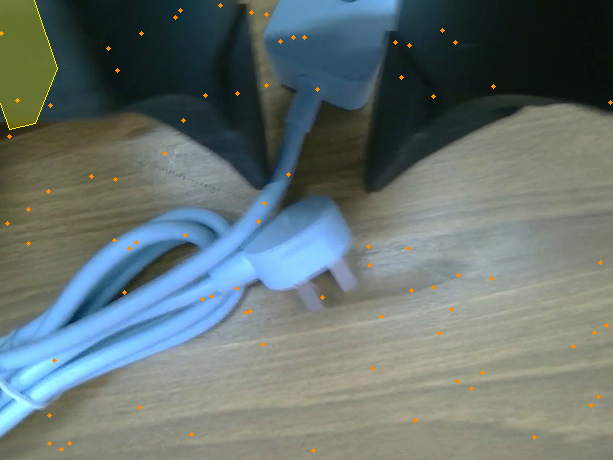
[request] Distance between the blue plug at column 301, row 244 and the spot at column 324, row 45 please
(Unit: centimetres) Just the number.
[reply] 7.2
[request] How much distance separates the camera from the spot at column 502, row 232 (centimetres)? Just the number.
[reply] 14.8
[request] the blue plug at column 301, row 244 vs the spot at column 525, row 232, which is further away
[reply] spot at column 525, row 232
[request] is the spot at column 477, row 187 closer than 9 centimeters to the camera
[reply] No
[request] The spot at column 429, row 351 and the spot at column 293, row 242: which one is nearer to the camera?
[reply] spot at column 293, row 242
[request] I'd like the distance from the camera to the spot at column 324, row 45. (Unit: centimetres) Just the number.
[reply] 13.3
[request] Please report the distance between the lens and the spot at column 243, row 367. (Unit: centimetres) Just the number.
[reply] 14.8
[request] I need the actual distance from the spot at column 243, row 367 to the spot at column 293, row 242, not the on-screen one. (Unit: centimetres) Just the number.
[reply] 6.3
